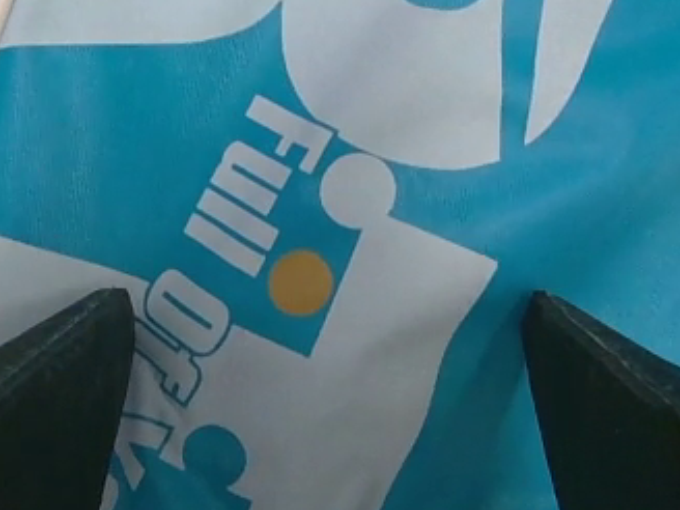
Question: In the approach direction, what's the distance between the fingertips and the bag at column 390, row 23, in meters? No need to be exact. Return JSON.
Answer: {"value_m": 0.04}

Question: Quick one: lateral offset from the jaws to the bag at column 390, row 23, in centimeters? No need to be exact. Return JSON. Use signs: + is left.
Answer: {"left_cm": -1}

